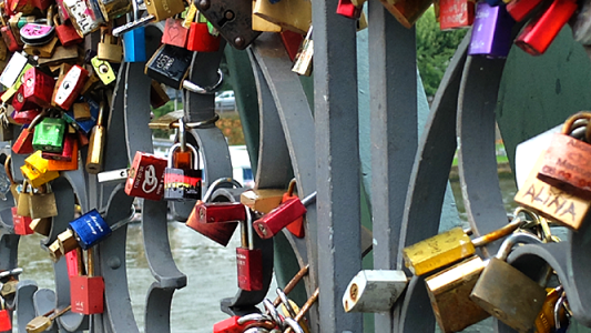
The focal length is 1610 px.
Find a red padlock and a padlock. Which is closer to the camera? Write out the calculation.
Red padlock: pixel (574, 162), depth: about 78.1 cm
Padlock: pixel (449, 248), depth: about 93.3 cm
Comparison: 78.1 < 93.3
Closer to the camera: red padlock
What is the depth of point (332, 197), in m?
1.035
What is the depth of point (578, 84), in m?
1.141
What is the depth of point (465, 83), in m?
0.899
